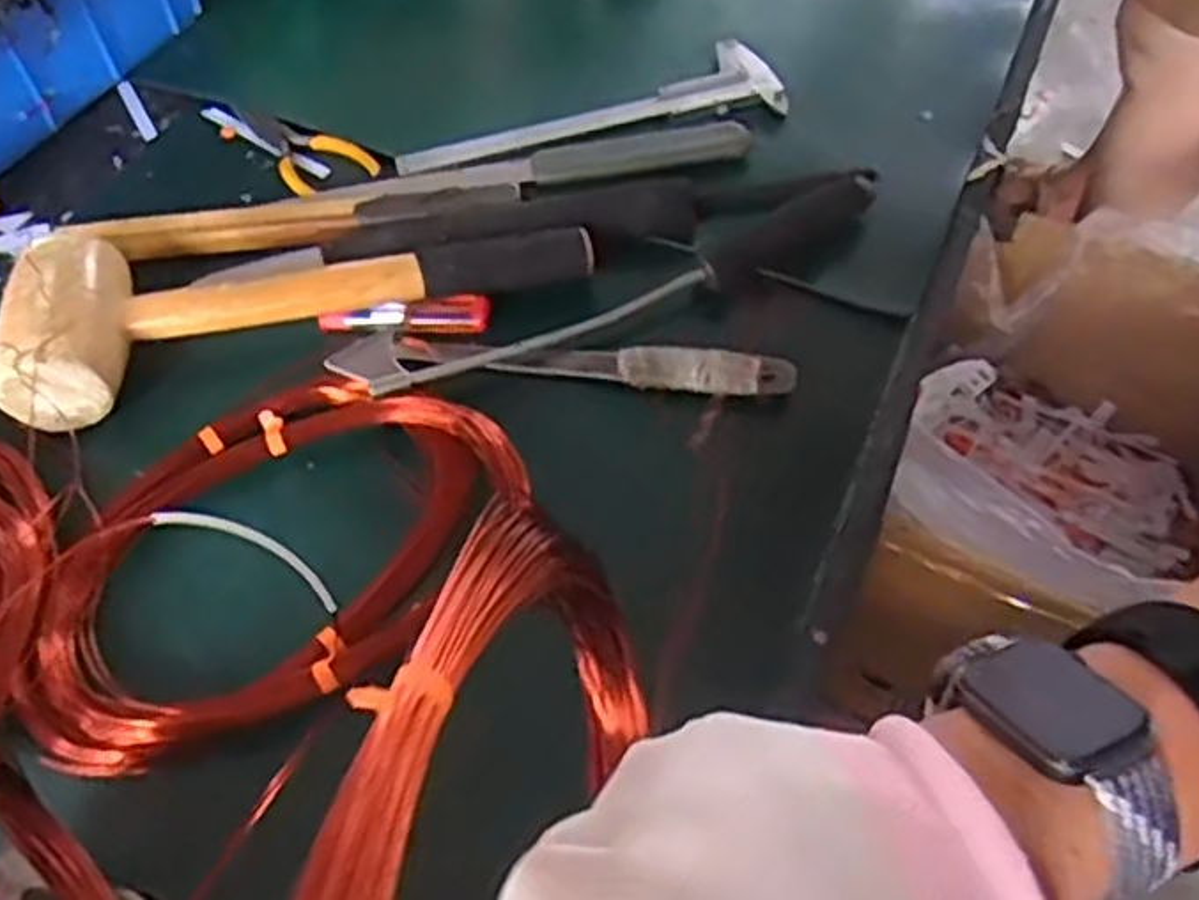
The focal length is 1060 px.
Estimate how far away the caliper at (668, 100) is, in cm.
63.1
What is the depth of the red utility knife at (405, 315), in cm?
53.0
